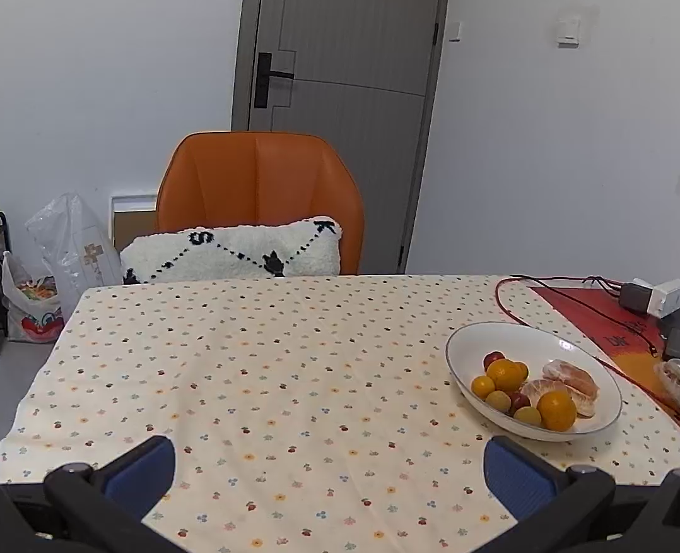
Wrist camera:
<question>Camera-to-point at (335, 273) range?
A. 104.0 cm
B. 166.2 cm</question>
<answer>A</answer>
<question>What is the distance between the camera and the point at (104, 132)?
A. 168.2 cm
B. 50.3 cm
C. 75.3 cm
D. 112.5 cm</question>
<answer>A</answer>
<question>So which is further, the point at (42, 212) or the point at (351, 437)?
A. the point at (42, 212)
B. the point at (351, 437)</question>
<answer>A</answer>
